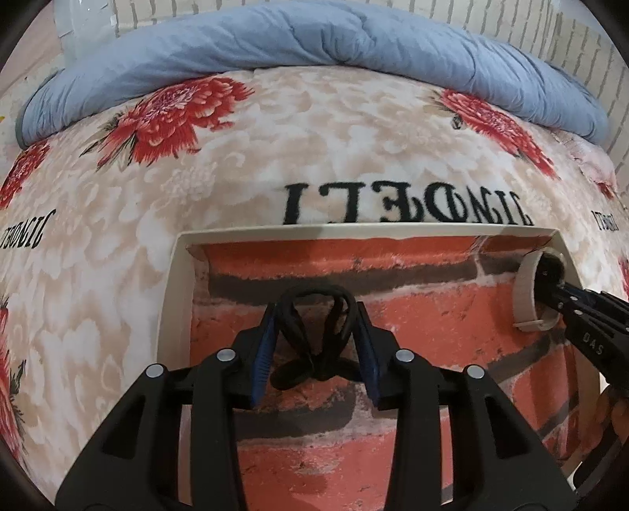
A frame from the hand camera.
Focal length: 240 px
Estimate the distance from the camera to point [484, 210].
approx. 19.2 cm

Point [329, 162] is further than point [255, 247] by how much?
approx. 6.9 cm

What is the depth value of point [456, 316]?
approx. 13.8 cm

Calculate the distance from point [201, 208] to point [255, 247].
approx. 7.2 cm

point [158, 326] vs point [201, 208], which is further away
point [201, 208]

How far from point [158, 326] is point [481, 157]?
approx. 35.2 cm

How far away from the viewer does point [481, 157] sit?
approx. 23.6 cm

